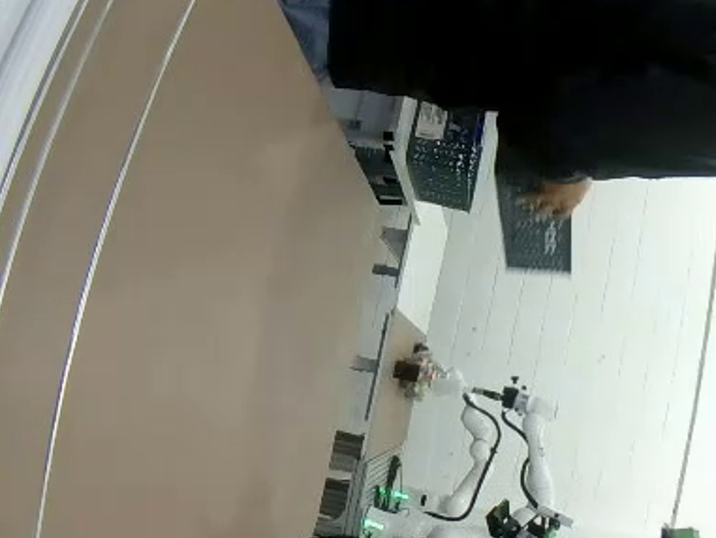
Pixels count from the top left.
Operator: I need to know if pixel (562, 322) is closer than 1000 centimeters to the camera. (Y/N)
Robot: Y.
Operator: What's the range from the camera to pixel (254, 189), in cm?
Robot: Approximately 64.2 centimeters.
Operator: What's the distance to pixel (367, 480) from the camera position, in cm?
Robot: Approximately 274.4 centimeters.
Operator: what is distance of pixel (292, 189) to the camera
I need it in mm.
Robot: Approximately 745 millimeters.
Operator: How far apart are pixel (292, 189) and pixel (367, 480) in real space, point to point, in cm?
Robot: Approximately 222.3 centimeters.
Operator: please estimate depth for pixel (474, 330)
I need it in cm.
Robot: Approximately 479.4 centimeters.
